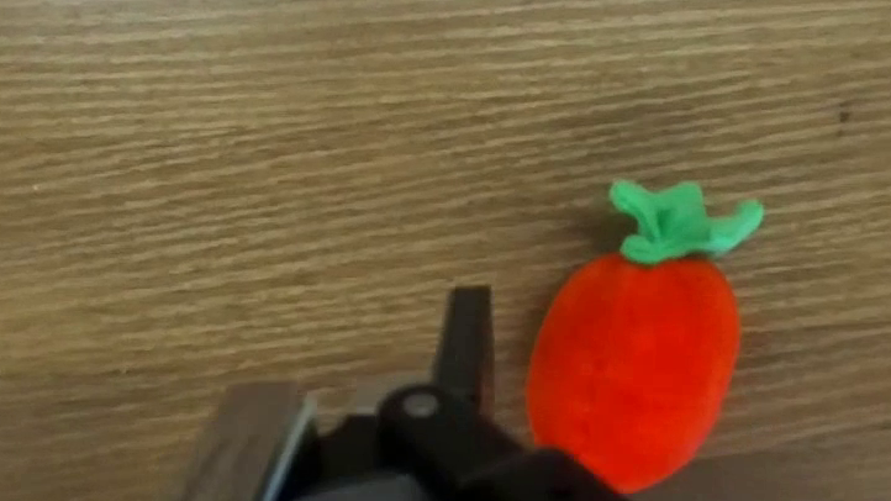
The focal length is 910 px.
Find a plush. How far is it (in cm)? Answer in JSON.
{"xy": [638, 336], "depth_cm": 20.8}
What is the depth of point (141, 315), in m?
0.227
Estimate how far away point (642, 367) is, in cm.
20.7
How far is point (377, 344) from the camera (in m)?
0.236
